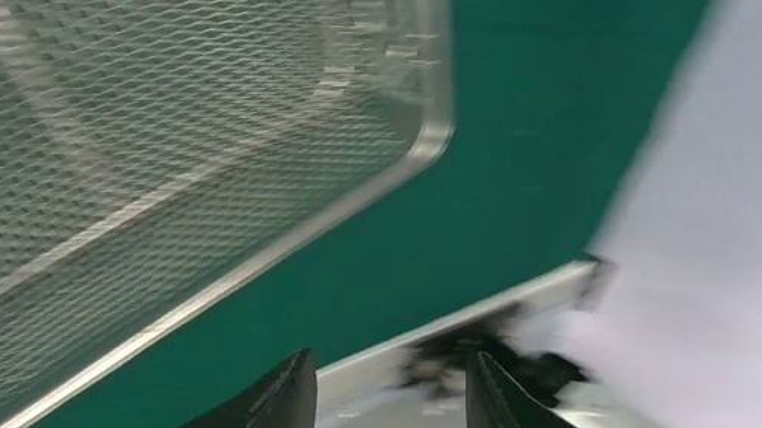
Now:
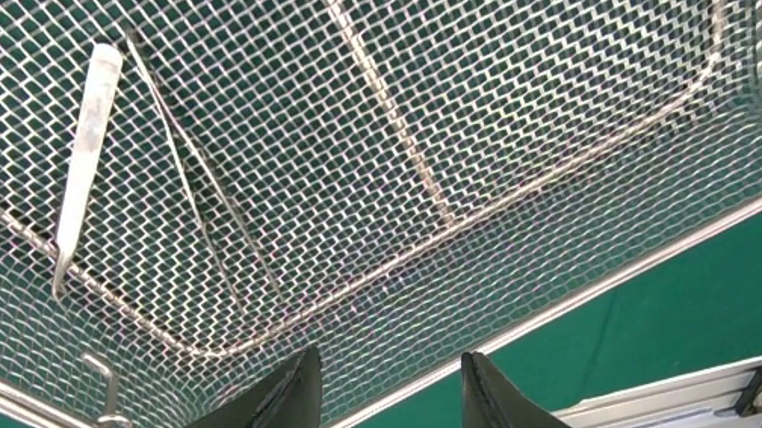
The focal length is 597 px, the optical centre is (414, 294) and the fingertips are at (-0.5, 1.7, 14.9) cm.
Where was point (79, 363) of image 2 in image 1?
out of view
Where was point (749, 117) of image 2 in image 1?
[367, 114]
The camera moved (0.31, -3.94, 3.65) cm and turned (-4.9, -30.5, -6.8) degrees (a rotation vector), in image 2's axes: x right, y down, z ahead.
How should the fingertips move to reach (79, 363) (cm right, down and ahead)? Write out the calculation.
In image 1: out of view, so can't triangulate
Depth by eye ≈ 25.8 cm
Right of the camera = (x - centre x) × depth / focal length = (79 - 414) × 25.8 / 597 = -14.5 cm
Down from the camera = (y - centre y) × depth / focal length = (363 - 294) × 25.8 / 597 = 3.0 cm
Offset = (right, down, depth) - fingertips = (-14.5, 3.0, 25.8) - (-0.5, 1.7, 14.9) = (-14.0, 1.3, 10.9) cm
Is that point where the fingertips would close? no
